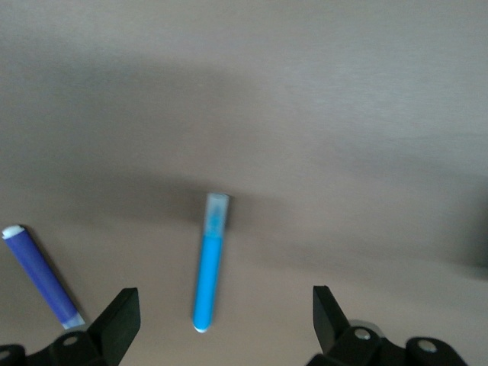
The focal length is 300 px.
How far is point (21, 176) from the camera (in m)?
0.232
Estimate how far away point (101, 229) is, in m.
0.246
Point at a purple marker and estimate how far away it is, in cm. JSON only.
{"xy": [42, 286], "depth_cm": 25.1}
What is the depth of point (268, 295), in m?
0.266
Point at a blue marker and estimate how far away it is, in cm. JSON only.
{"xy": [210, 263], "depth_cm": 24.3}
